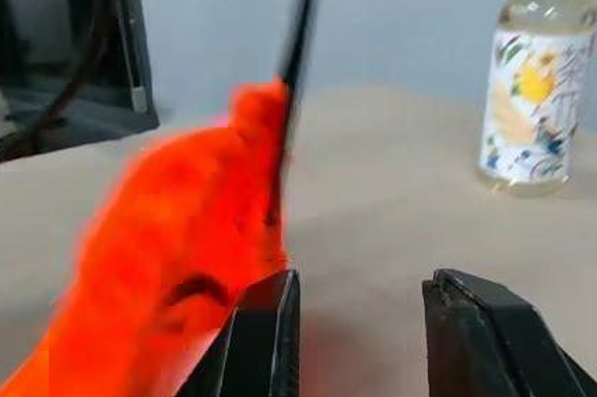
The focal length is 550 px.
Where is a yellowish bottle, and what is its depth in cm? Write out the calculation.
Location: (538, 70)
Opposite edges: (491, 56), (585, 74)
Size in pixels = √((585 - 491)² + (74 - 56)²) = 96 px
Physical size ≈ 6.5 cm
Depth = focal length × physical size / size in pixels = 550 × 6.5 / 96 = 37.2 cm
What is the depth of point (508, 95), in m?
0.393
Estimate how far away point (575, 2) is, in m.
0.365
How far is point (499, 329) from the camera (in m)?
0.072
